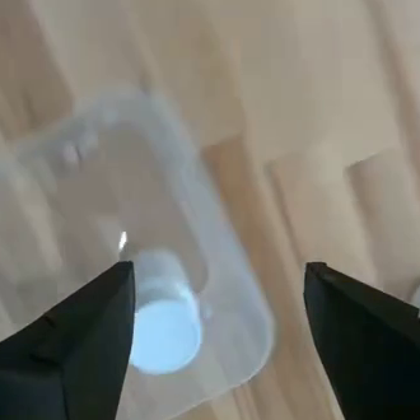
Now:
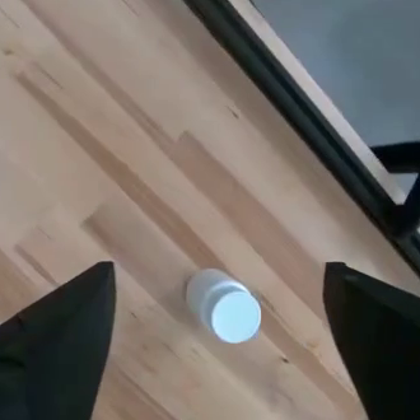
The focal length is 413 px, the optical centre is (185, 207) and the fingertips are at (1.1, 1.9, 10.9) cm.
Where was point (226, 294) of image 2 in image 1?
out of view
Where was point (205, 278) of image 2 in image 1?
out of view
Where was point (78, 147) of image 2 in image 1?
[382, 75]
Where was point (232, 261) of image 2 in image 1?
out of view
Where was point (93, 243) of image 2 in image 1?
[347, 197]
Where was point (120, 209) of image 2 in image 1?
[392, 169]
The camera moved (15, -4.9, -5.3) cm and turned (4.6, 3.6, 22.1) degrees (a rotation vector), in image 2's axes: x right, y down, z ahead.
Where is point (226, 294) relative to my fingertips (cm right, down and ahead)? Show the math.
In image 1: out of view, so can't triangulate
Depth ≈ 27.0 cm
Right of the camera = (x − centre x) × depth / focal length = (226 − 185) × 27.0 / 413 = 2.7 cm
Down from the camera = (y − centre y) × depth / focal length = (294 − 207) × 27.0 / 413 = 5.7 cm
From the fingertips = (right, down, depth) − fingertips = (2.7, 5.7, 27.0) − (1.1, 1.9, 10.9) = (1.6, 3.8, 16.1) cm
Would closing now pinch that exact spot? no
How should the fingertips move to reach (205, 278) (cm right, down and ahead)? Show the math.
In image 1: out of view, so can't triangulate
Depth ≈ 31.8 cm
Right of the camera = (x − centre x) × depth / focal length = (205 − 185) × 31.8 / 413 = 1.5 cm
Down from the camera = (y − centre y) × depth / focal length = (278 − 207) × 31.8 / 413 = 5.5 cm
From the fingertips = (right, down, depth) − fingertips = (1.5, 5.5, 31.8) − (1.1, 1.9, 10.9) = (0.4, 3.6, 20.9) cm
Would closing now pinch that exact spot? no
